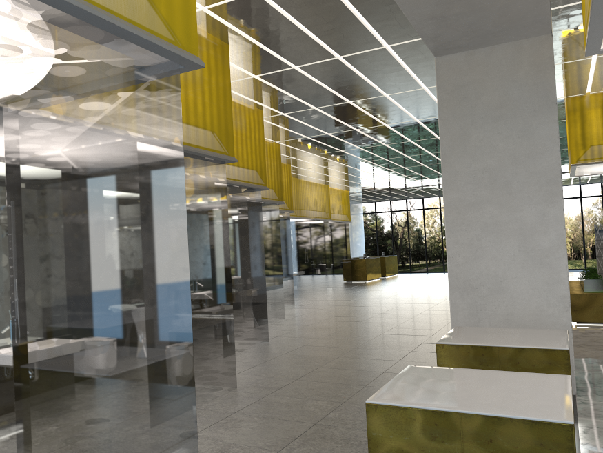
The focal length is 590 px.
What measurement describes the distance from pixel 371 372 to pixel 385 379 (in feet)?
1.95

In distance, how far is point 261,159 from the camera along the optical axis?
49.5 feet

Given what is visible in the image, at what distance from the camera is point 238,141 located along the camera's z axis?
13936mm

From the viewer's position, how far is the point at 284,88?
44.2 feet

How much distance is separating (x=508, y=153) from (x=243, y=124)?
6.20 meters

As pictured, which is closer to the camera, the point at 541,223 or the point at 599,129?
the point at 541,223

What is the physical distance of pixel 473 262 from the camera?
33.8 ft

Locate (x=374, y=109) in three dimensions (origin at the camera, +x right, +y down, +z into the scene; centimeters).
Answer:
(183, -307, 1646)

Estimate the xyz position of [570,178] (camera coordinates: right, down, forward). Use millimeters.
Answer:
(16045, -2885, 41406)

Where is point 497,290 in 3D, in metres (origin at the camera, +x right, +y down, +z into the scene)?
(2.95, 1.01, 10.18)

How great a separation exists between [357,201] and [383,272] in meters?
7.24

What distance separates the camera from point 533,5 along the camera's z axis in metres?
8.71

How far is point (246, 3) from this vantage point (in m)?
8.66

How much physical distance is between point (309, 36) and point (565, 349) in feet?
20.3

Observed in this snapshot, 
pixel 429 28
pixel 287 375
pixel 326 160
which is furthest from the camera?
pixel 326 160

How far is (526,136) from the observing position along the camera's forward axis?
33.1ft

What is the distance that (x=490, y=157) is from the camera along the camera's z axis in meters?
10.3

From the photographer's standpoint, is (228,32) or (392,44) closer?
(228,32)

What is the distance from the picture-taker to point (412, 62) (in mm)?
12562

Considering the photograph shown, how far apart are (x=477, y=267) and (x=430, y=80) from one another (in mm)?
5428

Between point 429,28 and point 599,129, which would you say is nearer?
point 429,28

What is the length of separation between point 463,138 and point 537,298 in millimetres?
2701

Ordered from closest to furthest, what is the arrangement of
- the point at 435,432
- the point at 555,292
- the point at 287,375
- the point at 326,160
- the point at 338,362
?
the point at 435,432
the point at 555,292
the point at 287,375
the point at 338,362
the point at 326,160
